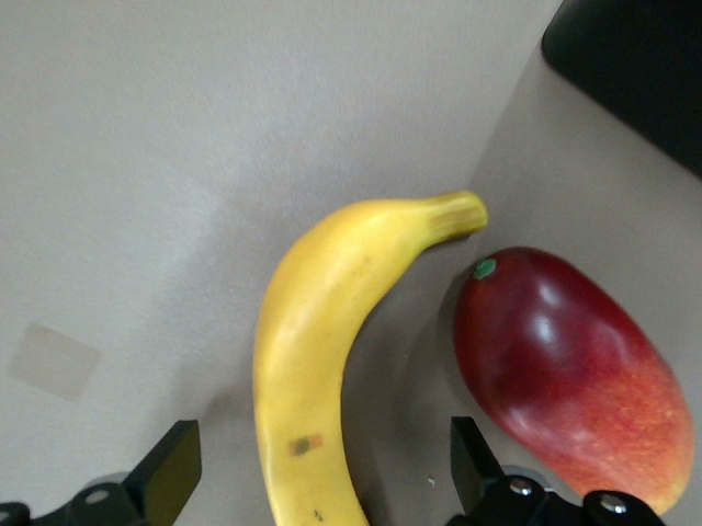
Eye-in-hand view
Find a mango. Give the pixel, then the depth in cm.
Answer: (570, 367), 13.7cm
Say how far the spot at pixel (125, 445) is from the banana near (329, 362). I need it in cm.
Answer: 9.6cm
